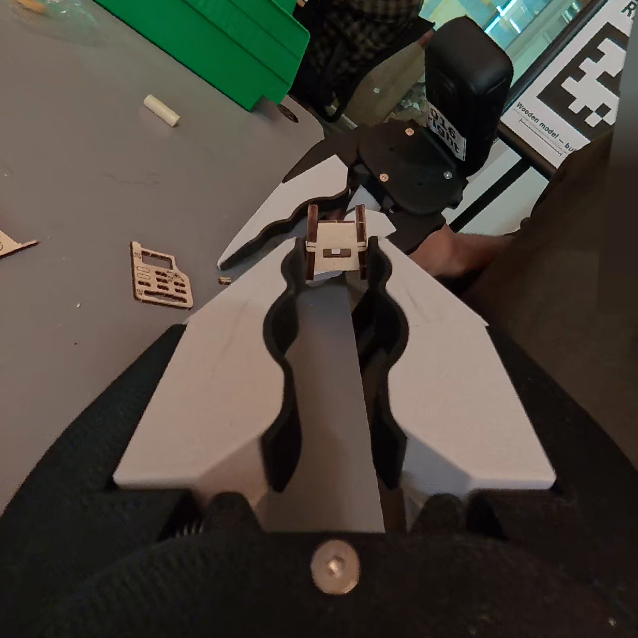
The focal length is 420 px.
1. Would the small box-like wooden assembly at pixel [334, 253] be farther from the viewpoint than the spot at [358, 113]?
no
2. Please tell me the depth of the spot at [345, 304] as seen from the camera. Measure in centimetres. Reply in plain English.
Measured from the camera, the spot at [345, 304] is 32.0 centimetres away.
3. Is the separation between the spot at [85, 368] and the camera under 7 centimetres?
no
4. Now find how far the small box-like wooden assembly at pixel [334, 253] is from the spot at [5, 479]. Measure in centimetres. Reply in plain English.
The 3D distance between the spot at [5, 479] and the small box-like wooden assembly at pixel [334, 253] comes to 11.7 centimetres.
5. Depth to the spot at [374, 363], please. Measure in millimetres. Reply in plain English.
From the viewpoint of this photo, the spot at [374, 363] is 301 millimetres away.
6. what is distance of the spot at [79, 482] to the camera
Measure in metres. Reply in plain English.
Along the camera's viewing axis, the spot at [79, 482] is 0.068 metres out.
